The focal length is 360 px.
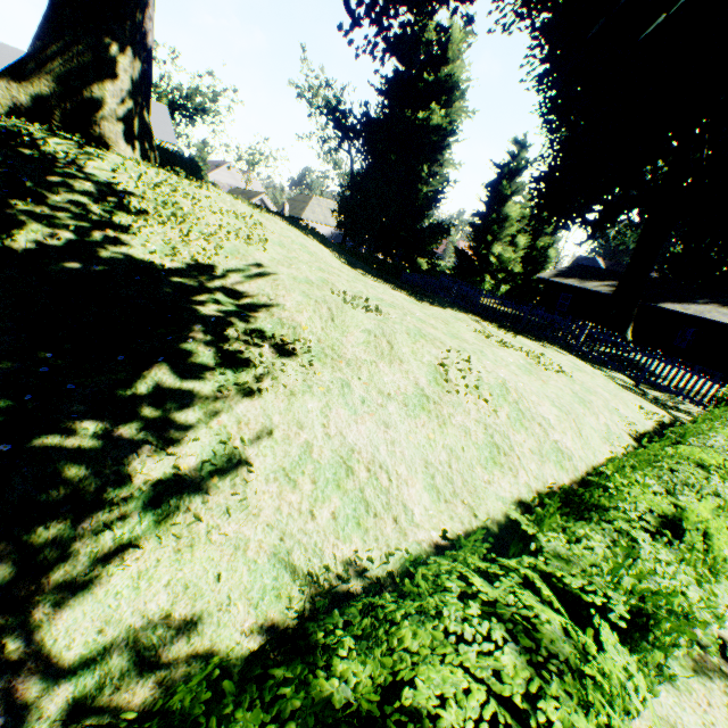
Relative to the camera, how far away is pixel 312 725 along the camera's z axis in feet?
4.50

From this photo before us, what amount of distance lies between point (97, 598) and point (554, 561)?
3.64m

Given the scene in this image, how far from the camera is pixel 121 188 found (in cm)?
868

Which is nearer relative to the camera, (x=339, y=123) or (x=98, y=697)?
(x=98, y=697)

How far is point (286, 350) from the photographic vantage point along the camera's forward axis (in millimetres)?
6027

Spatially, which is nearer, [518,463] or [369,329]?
[518,463]

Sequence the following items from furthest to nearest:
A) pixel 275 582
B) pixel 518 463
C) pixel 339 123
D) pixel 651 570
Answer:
pixel 339 123 → pixel 518 463 → pixel 275 582 → pixel 651 570

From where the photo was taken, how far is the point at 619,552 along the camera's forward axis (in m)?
2.47

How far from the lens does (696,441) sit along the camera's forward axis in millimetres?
5613

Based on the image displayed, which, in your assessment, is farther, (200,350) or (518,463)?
(518,463)

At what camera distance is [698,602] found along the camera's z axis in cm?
229

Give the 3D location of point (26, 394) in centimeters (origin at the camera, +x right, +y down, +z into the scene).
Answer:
(-386, 35, 417)

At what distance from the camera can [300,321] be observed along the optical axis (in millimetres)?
6715

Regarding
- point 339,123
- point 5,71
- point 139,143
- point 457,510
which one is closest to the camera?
point 457,510

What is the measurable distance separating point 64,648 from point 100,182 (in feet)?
30.6

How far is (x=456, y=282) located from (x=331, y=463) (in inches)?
693

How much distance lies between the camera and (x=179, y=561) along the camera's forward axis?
3461 mm

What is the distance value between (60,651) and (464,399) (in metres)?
5.91

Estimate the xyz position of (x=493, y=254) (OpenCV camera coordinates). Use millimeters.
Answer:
(14199, -12072, 40031)

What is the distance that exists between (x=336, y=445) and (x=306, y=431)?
45 cm

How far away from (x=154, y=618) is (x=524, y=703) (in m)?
2.91

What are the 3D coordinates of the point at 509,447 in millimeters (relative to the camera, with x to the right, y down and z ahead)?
(2548, 1469, 6395)

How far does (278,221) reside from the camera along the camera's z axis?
43.7 ft
